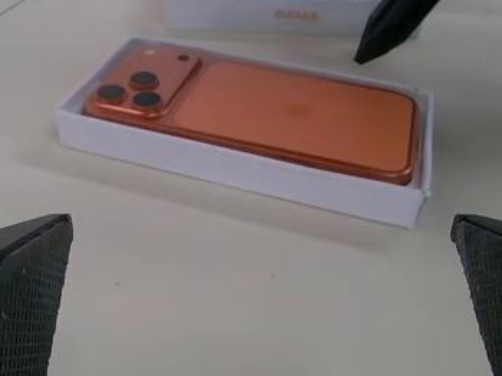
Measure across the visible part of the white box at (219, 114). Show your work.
True span ≈ 17.6 cm
Edge pixels: (84, 83), (430, 163)
Span in pixels = √((430 - 84)² + (163 - 83)²) = 355 px
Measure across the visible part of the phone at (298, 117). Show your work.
True span ≈ 15.9 cm
Edge pixels: (104, 77), (417, 142)
Span in pixels = √((417 - 104)² + (142 - 77)²) = 320 px
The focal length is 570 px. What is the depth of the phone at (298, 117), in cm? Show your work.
Distance from the camera = focal length · true span / span in pixels = 570 · 15.9 / 320 = 28.3 cm
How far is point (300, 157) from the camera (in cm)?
25.1
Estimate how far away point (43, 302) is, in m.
0.087
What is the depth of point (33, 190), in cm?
26.1
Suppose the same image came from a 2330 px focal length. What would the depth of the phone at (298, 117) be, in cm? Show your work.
Distance from the camera = focal length · true span / span in pixels = 2330 · 15.9 / 320 = 115.8 cm
